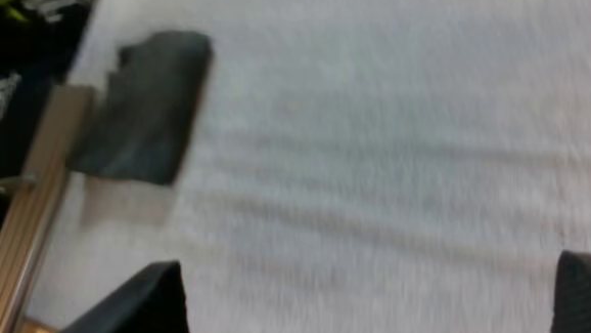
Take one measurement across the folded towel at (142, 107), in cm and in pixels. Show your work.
Physical span ≈ 16.9 cm
Edge pixels: (118, 179), (168, 31)
Span in pixels = √((168 − 118)² + (179 − 31)²) = 156 px
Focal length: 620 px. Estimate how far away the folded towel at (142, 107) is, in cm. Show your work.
Depth = focal length × physical span / span in pixels = 620 × 16.9 / 156 = 67.2 cm
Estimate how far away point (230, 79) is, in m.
0.606
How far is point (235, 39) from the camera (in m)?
0.624
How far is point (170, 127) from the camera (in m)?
0.601
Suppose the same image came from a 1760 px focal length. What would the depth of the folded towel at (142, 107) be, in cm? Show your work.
Depth = focal length × physical span / span in pixels = 1760 × 16.9 / 156 = 190.7 cm
